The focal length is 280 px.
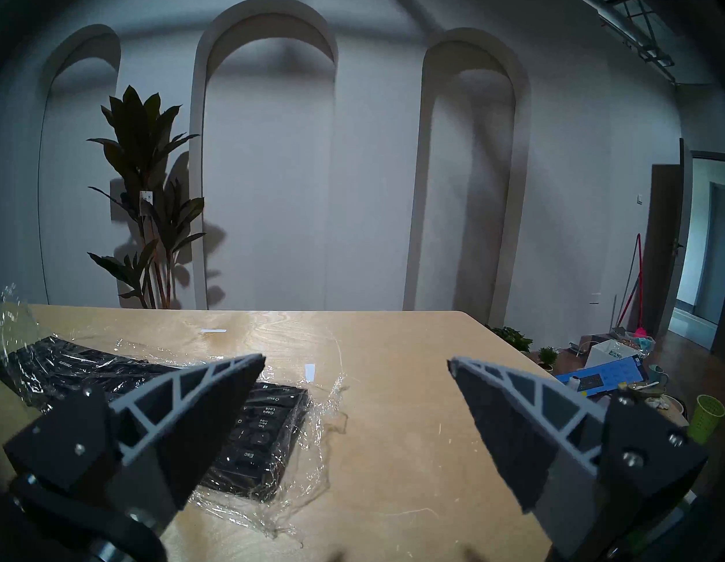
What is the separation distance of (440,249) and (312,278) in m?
0.972

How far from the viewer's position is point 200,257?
1690 millimetres

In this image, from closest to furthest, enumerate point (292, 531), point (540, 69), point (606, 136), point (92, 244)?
point (292, 531), point (92, 244), point (540, 69), point (606, 136)

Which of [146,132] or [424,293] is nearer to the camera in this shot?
[146,132]

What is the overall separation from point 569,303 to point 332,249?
80.84 inches

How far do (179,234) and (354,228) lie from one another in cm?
101.6

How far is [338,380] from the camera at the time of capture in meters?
0.367

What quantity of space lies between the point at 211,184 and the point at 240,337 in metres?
1.585

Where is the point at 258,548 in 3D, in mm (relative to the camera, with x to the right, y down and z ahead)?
(-71, 185, 159)

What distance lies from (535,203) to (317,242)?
1.592m

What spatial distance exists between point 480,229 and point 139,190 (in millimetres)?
2221

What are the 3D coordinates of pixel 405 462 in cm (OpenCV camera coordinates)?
(4.0, 16.8, 24.8)

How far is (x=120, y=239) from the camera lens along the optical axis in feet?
4.797

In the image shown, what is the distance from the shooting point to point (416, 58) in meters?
1.537

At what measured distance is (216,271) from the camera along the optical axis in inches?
70.63

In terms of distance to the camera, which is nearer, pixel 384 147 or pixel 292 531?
pixel 292 531

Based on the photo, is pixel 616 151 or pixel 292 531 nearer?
pixel 292 531

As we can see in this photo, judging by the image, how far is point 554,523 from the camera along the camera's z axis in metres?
0.053

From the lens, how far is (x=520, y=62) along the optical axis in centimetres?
166.3

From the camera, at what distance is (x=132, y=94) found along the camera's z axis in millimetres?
1012

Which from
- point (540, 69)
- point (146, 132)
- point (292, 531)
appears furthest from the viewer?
point (540, 69)

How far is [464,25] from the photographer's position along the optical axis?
1.522 m

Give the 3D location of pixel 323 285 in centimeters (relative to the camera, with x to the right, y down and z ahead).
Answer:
(-26.9, 2.8, 193.4)
